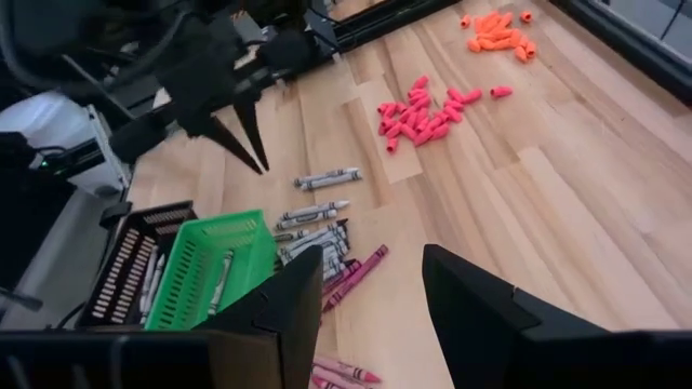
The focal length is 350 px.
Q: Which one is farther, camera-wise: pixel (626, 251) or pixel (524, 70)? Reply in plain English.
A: Checking pixel (626, 251) against pixel (524, 70), the farther from the camera turns out to be pixel (524, 70).
